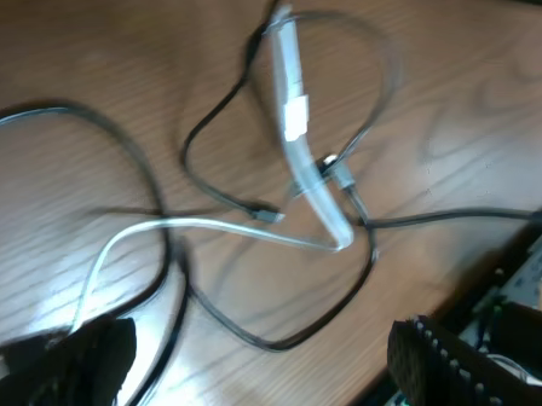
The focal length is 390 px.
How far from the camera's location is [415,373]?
9.1 centimetres

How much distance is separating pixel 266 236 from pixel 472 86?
27.1 cm

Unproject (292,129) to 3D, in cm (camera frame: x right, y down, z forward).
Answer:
(1.4, -5.1, 27.4)

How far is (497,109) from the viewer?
42.1cm

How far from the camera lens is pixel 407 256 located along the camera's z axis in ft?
1.20

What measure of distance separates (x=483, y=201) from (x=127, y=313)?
1.244 feet

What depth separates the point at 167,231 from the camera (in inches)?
9.17

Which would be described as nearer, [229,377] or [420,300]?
[229,377]

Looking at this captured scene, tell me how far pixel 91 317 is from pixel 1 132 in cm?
10.6

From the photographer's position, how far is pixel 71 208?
202 mm

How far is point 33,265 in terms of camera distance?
0.20 meters

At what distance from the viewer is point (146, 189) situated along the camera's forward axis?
0.22 metres

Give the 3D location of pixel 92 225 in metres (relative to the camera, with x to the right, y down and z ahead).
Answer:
(-0.096, 0.012, 0.209)

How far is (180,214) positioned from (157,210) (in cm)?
1.4

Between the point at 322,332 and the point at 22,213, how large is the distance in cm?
23.1

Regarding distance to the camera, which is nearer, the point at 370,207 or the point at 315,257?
the point at 315,257

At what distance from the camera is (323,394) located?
1.081ft

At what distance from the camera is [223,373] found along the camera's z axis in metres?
0.27

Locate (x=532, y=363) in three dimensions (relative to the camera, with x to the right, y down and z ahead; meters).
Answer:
(0.233, 0.143, 0.352)

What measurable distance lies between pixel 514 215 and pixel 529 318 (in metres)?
0.15

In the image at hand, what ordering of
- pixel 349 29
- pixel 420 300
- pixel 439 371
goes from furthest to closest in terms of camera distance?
pixel 420 300 → pixel 349 29 → pixel 439 371

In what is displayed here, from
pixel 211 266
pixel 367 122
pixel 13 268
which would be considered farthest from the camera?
pixel 367 122

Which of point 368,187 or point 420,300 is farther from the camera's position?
point 420,300
